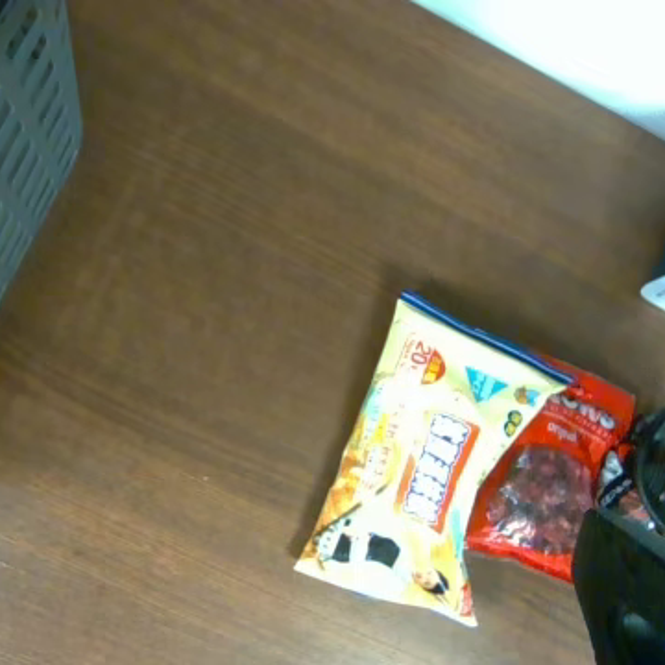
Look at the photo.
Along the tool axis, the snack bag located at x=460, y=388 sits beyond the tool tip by 11.8 inches.
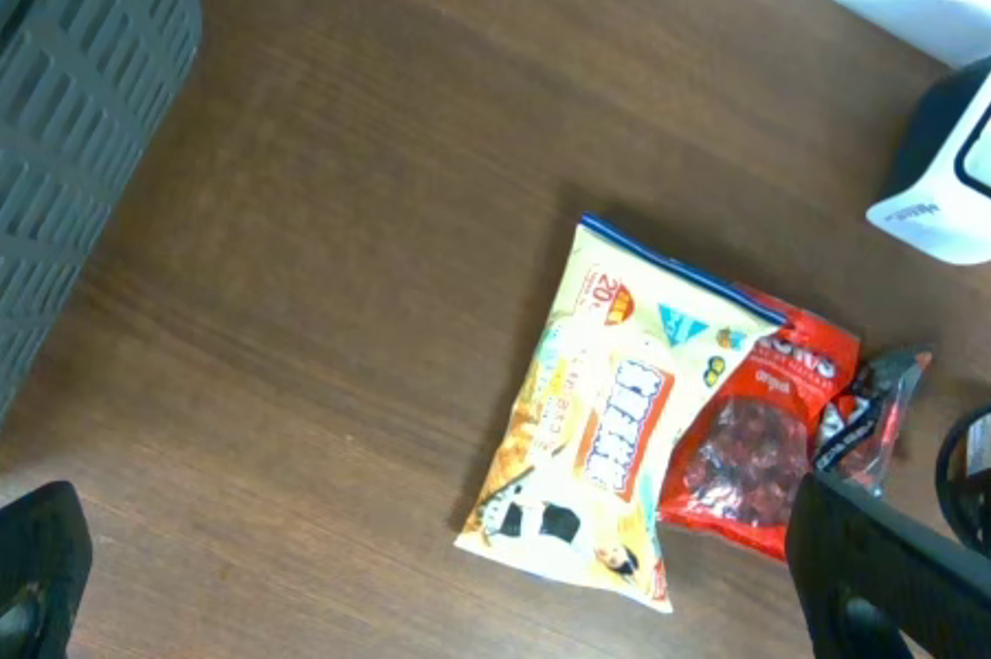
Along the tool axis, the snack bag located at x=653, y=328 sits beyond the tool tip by 11.9 inches.
